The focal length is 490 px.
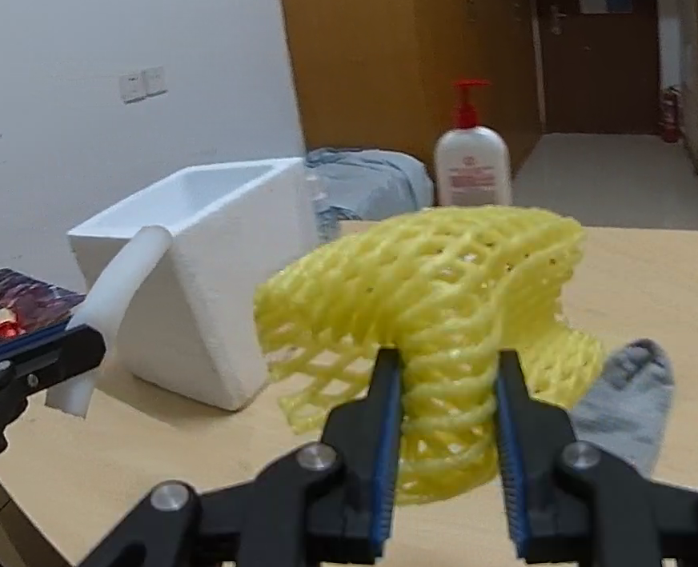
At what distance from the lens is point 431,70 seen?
68.32 inches

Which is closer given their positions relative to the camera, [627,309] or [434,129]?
[627,309]

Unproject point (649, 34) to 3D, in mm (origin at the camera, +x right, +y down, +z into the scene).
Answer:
(2315, -1972, 2979)

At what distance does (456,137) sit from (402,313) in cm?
45.1

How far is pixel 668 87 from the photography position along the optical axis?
10.152 ft

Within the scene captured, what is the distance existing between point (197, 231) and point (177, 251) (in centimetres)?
2.3

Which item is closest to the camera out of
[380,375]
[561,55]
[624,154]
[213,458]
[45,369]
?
[380,375]

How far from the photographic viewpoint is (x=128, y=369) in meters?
0.476

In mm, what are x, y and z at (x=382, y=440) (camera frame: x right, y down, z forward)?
(5, 29, 88)

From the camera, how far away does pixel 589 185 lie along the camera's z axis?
8.687ft

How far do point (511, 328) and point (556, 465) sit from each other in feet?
0.169

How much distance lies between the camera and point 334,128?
1969mm

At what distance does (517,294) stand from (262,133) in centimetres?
186.2

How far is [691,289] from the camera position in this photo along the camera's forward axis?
39.8 centimetres

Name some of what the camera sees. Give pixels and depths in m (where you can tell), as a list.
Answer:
- yellow foam net (438, 333)
- gray sock (630, 405): 0.296 m

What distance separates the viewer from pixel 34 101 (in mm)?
1041

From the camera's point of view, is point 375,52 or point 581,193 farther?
point 581,193

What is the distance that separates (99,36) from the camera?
116.4 centimetres
